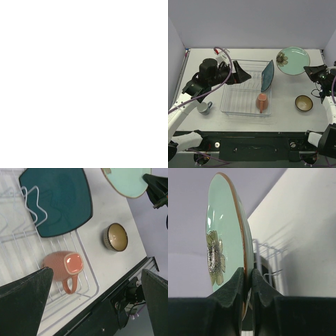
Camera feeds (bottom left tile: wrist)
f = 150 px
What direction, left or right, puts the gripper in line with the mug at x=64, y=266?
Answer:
left
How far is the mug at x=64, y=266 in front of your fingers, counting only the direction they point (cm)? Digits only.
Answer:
10.5
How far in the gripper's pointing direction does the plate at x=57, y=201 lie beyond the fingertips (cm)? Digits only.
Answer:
24.1
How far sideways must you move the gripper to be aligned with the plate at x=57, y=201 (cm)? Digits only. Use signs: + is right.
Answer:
-10.3
